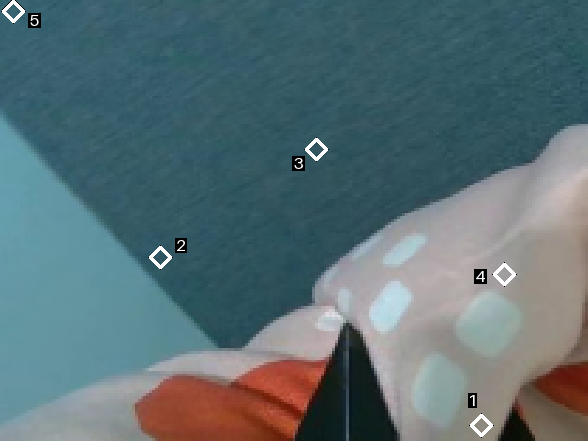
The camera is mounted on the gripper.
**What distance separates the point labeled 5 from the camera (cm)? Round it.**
18

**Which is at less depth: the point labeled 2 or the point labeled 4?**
point labeled 4

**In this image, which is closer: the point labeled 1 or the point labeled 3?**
point labeled 1

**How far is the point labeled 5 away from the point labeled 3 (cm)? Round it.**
10

